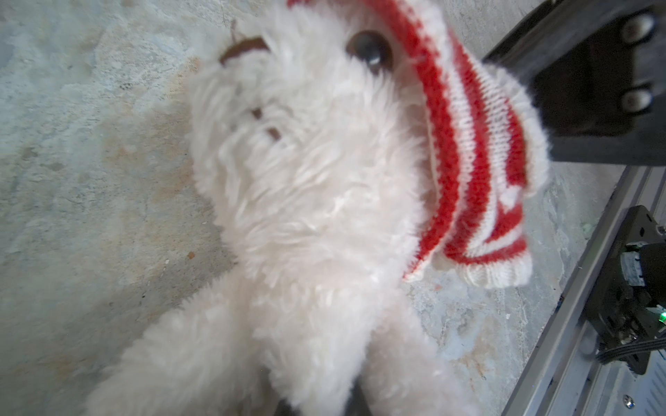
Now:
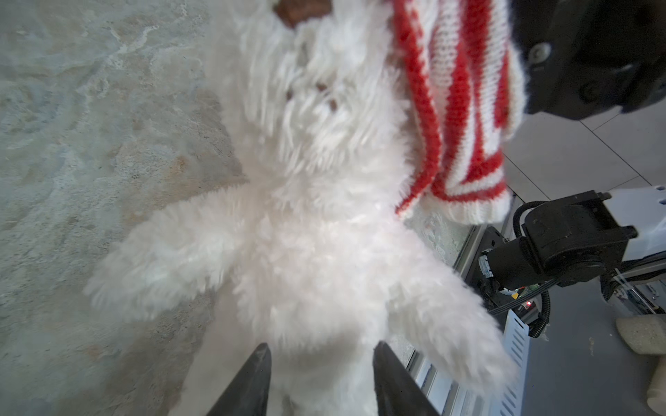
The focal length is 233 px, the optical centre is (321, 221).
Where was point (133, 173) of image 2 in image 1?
[121, 80]
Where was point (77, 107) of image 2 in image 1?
out of view
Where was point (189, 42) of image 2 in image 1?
out of view
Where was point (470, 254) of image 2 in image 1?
[604, 245]
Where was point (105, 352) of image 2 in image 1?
[80, 369]
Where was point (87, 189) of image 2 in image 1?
[50, 103]
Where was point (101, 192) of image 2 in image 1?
[71, 108]
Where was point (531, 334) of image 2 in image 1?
out of view
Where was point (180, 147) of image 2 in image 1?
[194, 42]
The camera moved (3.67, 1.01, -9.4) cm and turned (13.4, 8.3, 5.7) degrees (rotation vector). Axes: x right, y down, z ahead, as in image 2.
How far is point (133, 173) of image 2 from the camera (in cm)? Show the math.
Match in image 1: (121, 80)
Lens distortion: small, but non-square pixels can throw off triangulation
Estimated depth ≈ 23.4 cm
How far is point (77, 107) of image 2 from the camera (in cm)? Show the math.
Match in image 1: out of view, so can't triangulate
Estimated depth ≈ 24.3 cm
